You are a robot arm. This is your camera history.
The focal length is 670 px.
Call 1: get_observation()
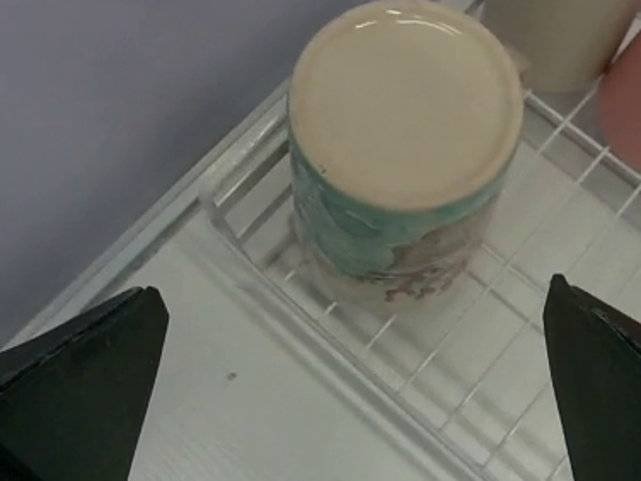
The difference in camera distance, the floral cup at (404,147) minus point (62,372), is 0.089 meters.
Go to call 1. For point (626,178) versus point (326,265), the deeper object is point (626,178).
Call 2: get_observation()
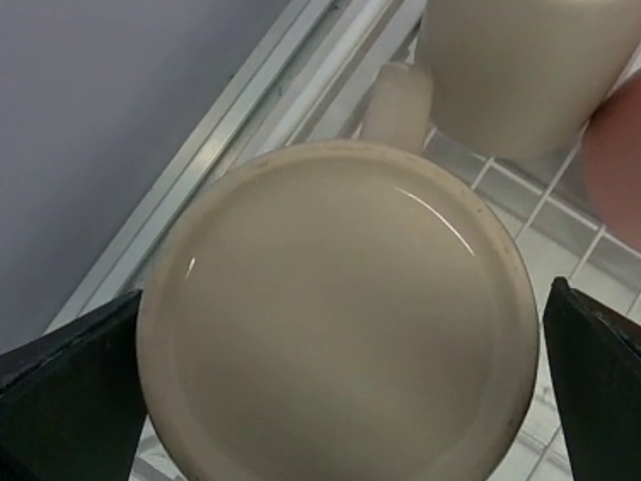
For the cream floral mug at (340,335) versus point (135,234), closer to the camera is the cream floral mug at (340,335).
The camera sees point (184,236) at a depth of 0.122 meters.
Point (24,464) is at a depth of 0.100 meters.
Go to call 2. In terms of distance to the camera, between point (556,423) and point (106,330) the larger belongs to point (556,423).
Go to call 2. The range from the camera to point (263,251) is 0.121 meters.
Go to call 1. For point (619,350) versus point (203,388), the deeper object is point (203,388).
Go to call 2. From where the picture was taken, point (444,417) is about 0.116 meters away.
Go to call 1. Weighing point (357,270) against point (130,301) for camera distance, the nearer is point (130,301).
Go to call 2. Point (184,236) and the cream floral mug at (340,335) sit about 0.033 meters from each other.
